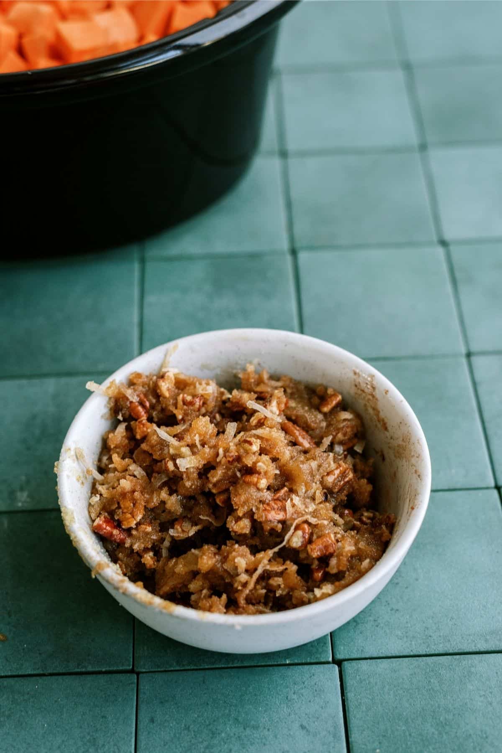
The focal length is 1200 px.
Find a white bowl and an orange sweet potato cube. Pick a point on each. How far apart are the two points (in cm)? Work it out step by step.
White bowl: at (302, 365), depth: about 55.4 cm
Orange sweet potato cube: at (81, 40), depth: about 60.9 cm
Gap in the image plane: about 19.9 cm
Depth gap = 60.9 - 55.4 = 5.5 cm
Distance = sqrt(gap in the image plane^2 + depth gap^2) = sqrt(19.9^2 + 5.5^2) = 20.6 cm
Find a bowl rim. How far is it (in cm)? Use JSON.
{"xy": [244, 620], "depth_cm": 46.8}
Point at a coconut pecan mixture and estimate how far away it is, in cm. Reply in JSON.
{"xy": [236, 491], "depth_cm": 49.9}
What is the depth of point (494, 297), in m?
0.681
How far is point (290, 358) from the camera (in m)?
0.554
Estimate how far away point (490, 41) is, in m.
0.843
